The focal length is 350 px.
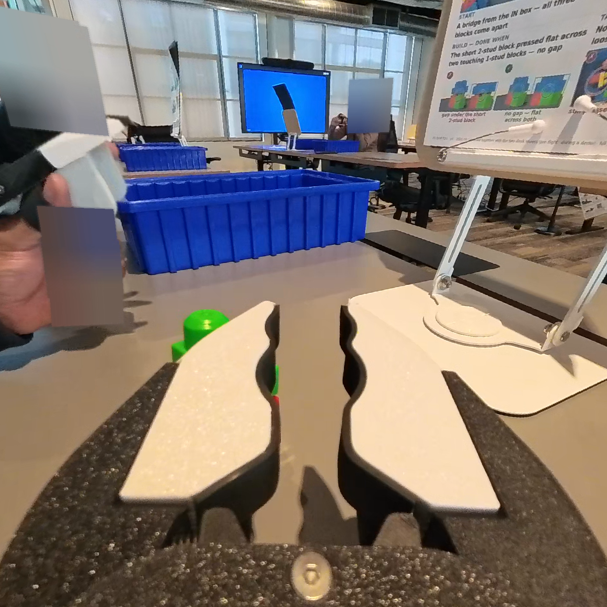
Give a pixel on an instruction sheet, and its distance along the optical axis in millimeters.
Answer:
[570,22], 288 millimeters

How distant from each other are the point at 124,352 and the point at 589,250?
4.046m

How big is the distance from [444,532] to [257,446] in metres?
0.037

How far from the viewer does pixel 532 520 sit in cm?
5.9

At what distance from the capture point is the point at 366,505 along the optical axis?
0.228 feet

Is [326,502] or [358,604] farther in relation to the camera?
[326,502]

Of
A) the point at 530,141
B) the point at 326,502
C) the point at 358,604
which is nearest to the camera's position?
the point at 358,604

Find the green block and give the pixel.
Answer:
(202, 331)

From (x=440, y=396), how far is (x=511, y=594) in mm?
43

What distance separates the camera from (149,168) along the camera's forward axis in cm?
188.0

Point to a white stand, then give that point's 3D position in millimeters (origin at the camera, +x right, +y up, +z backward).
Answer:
(493,344), at (175, -41, -320)

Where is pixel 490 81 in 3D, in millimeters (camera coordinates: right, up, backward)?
(177, 206, -347)

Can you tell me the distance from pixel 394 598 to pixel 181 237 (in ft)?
1.678

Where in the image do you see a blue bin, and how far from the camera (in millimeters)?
[247,217], 541 millimeters

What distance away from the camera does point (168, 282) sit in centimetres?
48.2

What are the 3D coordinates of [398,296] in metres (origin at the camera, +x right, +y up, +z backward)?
(0.116, 0.005, -0.430)

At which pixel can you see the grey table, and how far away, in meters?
(2, 431), 0.236 meters

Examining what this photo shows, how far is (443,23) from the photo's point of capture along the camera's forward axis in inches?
15.51

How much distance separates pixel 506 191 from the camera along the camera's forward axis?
4143 mm

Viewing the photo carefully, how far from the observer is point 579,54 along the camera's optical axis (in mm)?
283

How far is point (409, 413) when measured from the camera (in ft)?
0.262

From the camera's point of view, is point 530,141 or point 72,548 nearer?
point 72,548
